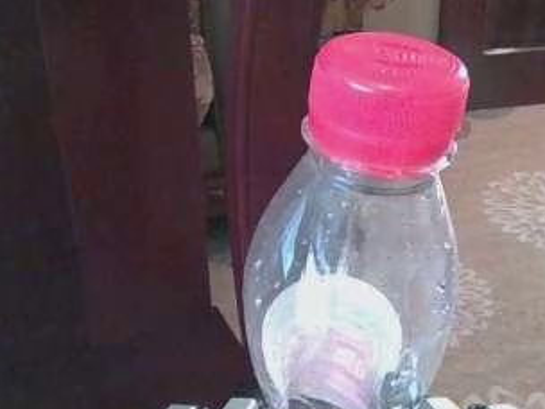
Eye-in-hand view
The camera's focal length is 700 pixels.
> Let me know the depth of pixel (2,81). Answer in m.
~0.791 meters
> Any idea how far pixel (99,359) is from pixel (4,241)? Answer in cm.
~21.8 centimeters
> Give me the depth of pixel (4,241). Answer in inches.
~33.9 inches
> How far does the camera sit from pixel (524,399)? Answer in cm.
~98.9 centimeters
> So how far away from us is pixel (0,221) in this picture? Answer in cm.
~85.0 centimeters
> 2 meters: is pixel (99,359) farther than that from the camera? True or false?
false
